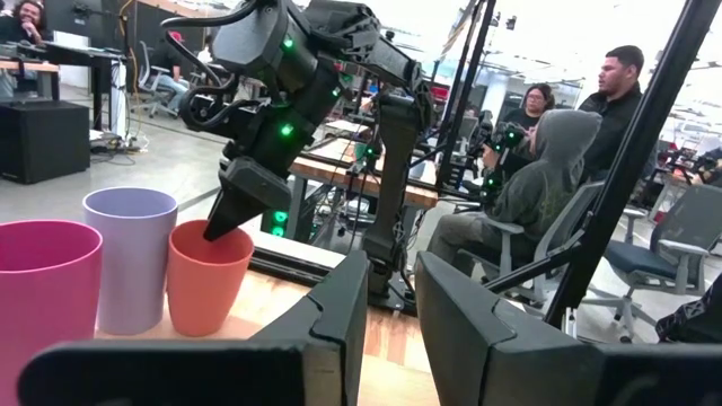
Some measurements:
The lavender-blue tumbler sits 12.7 inches from the camera.
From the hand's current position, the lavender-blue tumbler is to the left.
